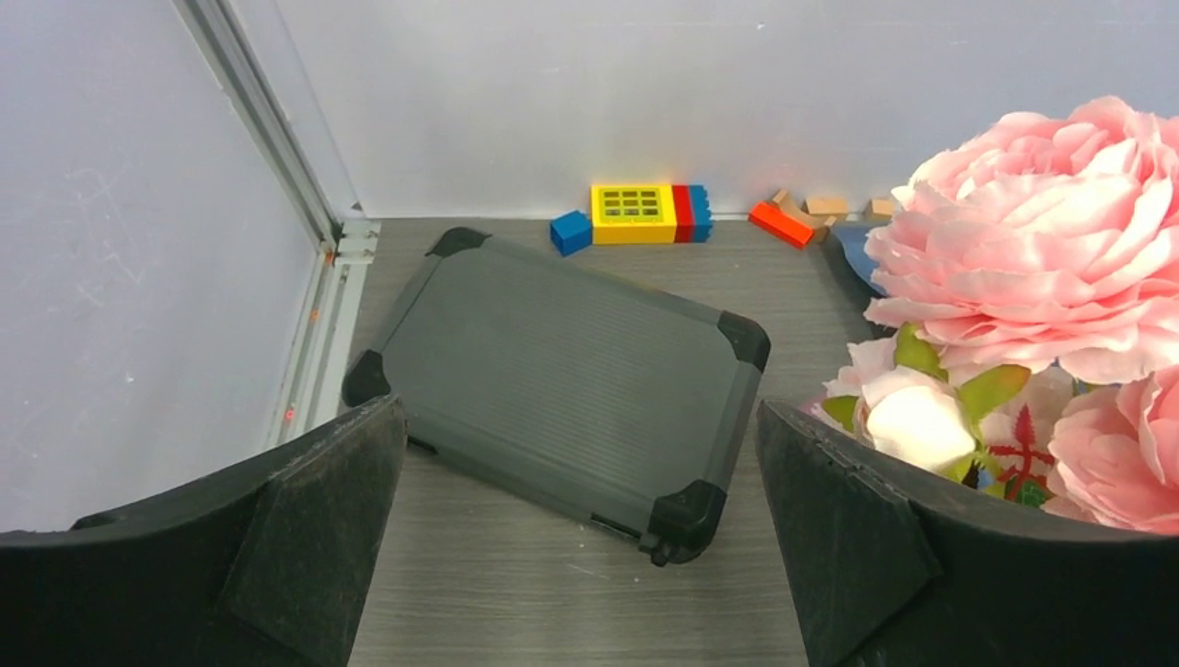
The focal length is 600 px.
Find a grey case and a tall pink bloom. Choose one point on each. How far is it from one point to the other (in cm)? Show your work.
Grey case: pixel (574, 381), depth ≈ 50.8 cm
Tall pink bloom: pixel (1025, 250), depth ≈ 11.8 cm
Offset across the image ≈ 11.4 cm
Depth offset = 50.8 - 11.8 = 39.0 cm
Straight-line distance = √(offset across the image² + depth offset²) = √(11.4² + 39.0²) = 40.6 cm
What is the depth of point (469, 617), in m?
0.503
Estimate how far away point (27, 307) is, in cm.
35.8
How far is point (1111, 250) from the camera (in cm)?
11.3
